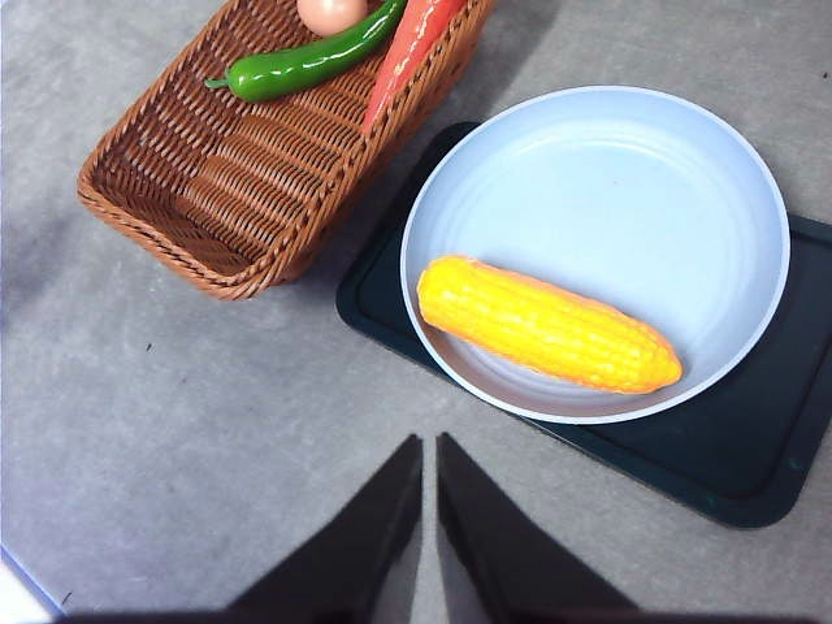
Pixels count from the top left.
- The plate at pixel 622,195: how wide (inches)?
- 7.6 inches
